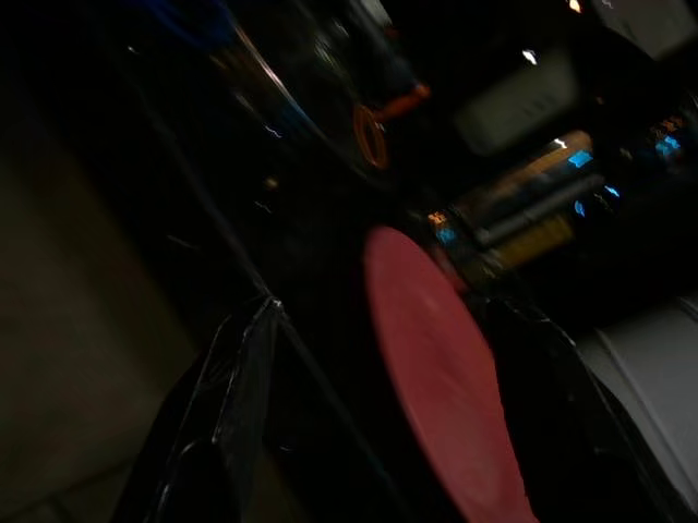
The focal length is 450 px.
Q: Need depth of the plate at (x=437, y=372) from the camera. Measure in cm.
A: Roughly 25.9 centimetres.
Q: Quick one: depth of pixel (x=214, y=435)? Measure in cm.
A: The depth is 6.8 centimetres.
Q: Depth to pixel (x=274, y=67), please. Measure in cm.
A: 28.9 centimetres from the camera.
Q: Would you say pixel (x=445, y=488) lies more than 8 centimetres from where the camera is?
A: yes
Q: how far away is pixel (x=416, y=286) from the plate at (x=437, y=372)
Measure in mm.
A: It's about 57 millimetres.
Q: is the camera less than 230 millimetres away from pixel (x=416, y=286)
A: no
